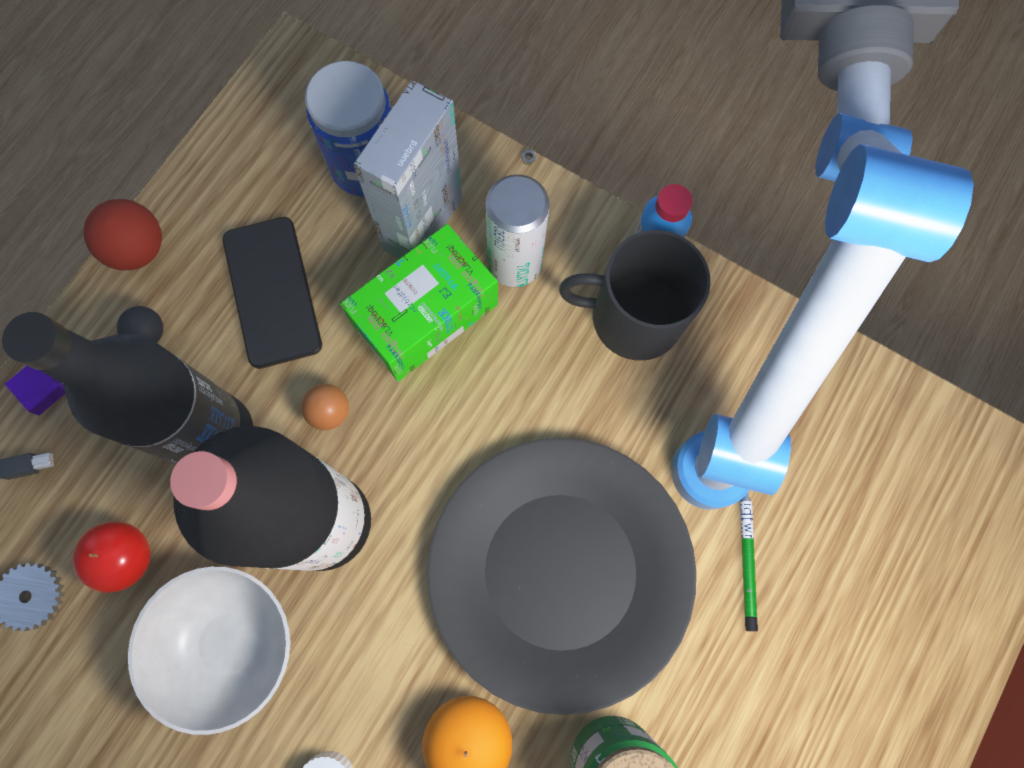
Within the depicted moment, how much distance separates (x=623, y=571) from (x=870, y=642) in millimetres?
227

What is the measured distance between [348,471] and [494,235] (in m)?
0.254

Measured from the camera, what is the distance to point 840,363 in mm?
774

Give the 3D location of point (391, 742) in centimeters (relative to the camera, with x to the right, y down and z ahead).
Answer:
(-10.3, 30.6, 68.7)

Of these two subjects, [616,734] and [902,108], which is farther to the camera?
[902,108]

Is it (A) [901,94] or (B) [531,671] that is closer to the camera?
(B) [531,671]

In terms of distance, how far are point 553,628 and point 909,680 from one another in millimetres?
316

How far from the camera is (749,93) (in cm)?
157.4

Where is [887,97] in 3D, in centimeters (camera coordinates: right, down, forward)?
(30.7, -23.4, 65.7)

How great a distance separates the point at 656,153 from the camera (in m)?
1.540

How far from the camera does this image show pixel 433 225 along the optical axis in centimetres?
76.6

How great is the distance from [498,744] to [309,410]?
0.321 meters

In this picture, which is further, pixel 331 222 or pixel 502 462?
pixel 331 222

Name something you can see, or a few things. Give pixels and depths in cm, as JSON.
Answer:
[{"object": "bowl", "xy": [208, 650], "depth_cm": 69.9}, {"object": "ball", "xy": [324, 406], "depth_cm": 71.3}]

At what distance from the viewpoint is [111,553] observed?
2.192ft

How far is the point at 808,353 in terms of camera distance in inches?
20.45

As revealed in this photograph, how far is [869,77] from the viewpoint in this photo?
2.148 ft

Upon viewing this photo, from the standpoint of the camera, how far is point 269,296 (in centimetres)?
77.2
